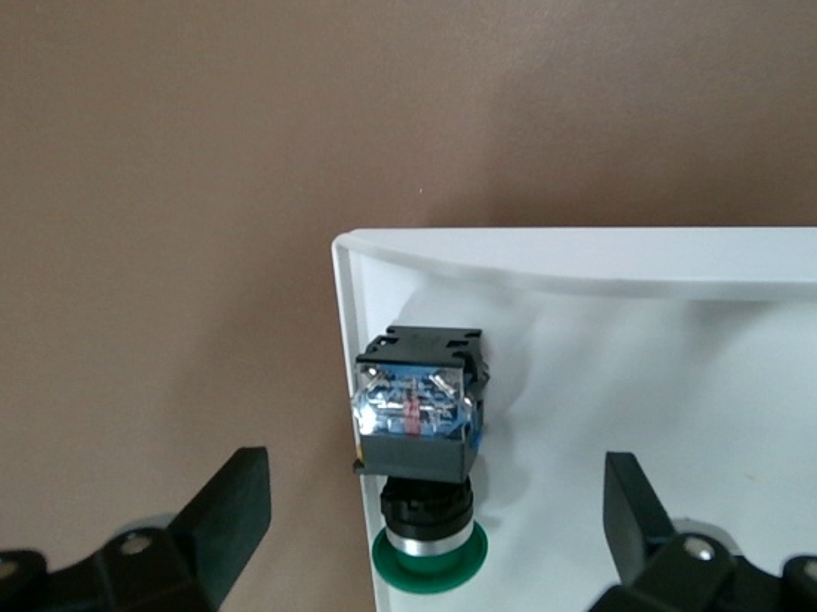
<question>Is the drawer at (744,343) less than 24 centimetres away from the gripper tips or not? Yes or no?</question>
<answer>Yes.</answer>
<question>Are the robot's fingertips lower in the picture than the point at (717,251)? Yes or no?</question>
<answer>Yes.</answer>
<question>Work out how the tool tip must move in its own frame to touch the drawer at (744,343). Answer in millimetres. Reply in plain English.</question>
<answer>Measured from the fingertips in the gripper's own frame, the drawer at (744,343) lies 103 millimetres to the right, 25 millimetres up and 38 millimetres forward.</answer>
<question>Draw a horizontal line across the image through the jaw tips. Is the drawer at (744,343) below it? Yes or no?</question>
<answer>No.</answer>
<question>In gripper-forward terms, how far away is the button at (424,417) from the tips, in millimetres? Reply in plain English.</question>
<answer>Looking down the gripper's axis, the fingertips are behind the button at (424,417) by 31 millimetres.</answer>
